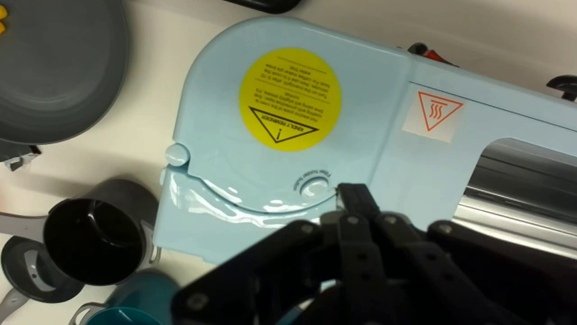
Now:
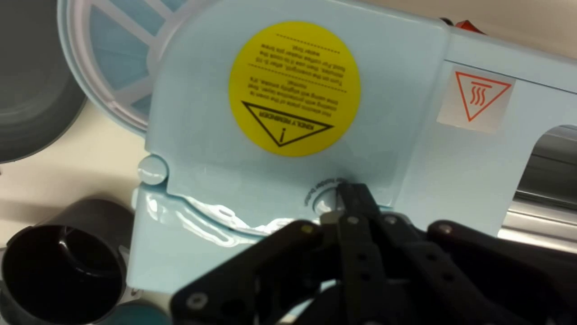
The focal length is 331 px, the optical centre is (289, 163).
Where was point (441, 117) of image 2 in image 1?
[405, 126]
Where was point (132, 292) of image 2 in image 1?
[150, 261]
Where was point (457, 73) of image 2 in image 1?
[419, 92]
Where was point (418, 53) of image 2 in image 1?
[387, 76]
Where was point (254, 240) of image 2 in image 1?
[254, 216]
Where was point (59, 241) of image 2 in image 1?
[88, 214]
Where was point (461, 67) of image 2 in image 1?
[423, 88]
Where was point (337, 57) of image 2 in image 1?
[324, 76]
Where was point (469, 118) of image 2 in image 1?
[428, 128]
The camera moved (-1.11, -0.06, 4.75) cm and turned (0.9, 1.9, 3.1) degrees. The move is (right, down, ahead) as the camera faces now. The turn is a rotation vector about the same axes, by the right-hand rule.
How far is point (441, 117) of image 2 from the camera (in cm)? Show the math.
In image 1: (405, 126)
Lens distortion: small
With the camera's turn undone = (405, 126) rotated by (-0.9, -1.9, -3.1) degrees = (391, 126)
Shift in x = 391 − 441 = -50 px
Pixels from centre = 391 − 289 = 102 px
Depth = (focal length × move right − pixels from centre × move ahead) ÷ shift = (331 × (-1.11) − 102 × 4.75) ÷ (-50) = (-367.41 − 484.5) ÷ (-50) = -851.91 ÷ (-50) = 17.0 cm
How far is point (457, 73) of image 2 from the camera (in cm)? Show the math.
In image 1: (419, 92)
Lens distortion: small
With the camera's turn undone = (419, 92) rotated by (-0.9, -1.9, -3.1) degrees = (402, 92)
Shift in x = 402 − 457 = -55 px
Pixels from centre = 402 − 289 = 113 px
Depth = (focal length × move right − pixels from centre × move ahead) ÷ shift = (331 × (-1.11) − 113 × 4.75) ÷ (-55) = (-367.41 − 536.75) ÷ (-55) = -904.16 ÷ (-55) = 16.4 cm
